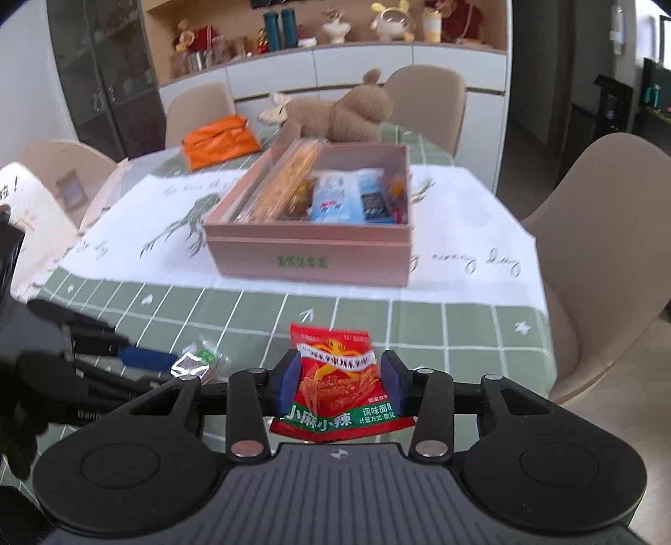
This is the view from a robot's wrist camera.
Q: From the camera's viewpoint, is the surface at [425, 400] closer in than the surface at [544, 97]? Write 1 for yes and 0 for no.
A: 1
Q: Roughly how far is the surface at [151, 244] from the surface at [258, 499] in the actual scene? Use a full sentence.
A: Going straight from the surface at [151, 244] to the surface at [258, 499] covers 17.3 inches.
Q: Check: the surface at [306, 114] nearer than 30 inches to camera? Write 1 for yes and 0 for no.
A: 1
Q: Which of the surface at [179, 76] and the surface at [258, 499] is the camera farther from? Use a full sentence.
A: Seen from the camera, of the surface at [179, 76] and the surface at [258, 499] the further one is the surface at [179, 76].
